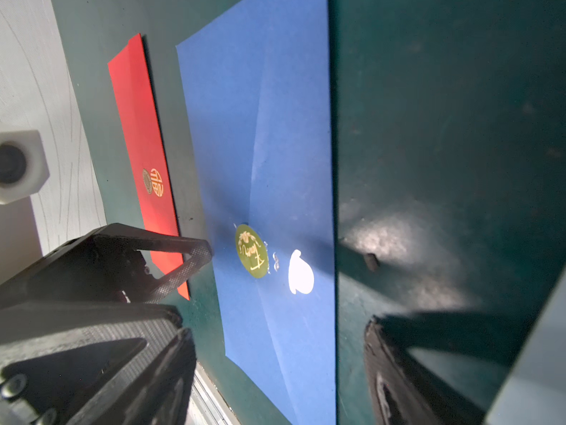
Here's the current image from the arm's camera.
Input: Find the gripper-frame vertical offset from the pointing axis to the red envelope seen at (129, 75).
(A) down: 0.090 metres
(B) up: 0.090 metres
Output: B
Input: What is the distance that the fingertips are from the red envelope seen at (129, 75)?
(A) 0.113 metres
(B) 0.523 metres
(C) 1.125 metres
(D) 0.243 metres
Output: D
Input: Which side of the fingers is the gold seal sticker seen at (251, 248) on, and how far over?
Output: Left: 0.014 metres
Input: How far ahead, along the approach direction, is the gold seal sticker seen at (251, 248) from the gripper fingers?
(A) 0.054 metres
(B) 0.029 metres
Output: A
